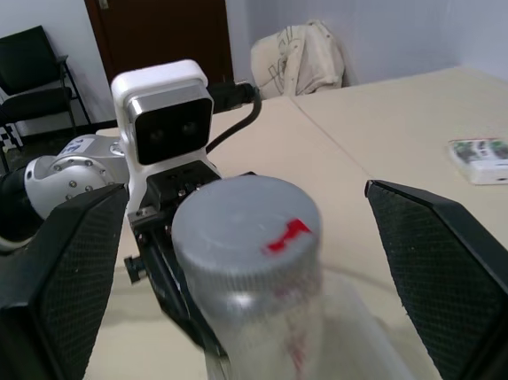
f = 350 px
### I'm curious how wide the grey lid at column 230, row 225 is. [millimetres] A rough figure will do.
About 46 mm

